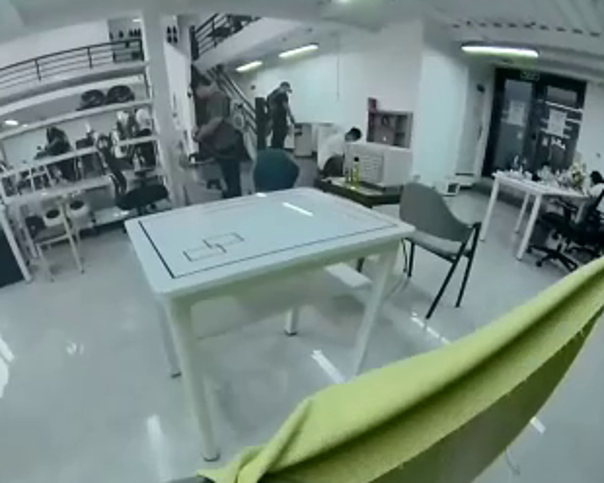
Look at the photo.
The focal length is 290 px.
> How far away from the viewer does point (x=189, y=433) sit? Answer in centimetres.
140
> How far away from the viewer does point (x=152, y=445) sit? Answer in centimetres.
128
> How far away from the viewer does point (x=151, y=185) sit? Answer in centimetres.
440
